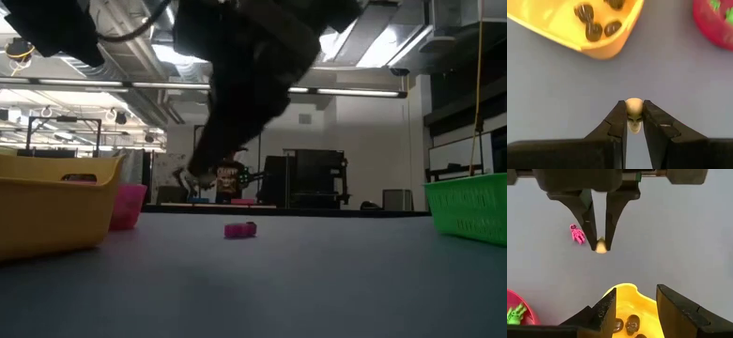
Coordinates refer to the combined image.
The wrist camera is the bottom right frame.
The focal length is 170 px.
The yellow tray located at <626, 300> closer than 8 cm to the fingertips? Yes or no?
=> no
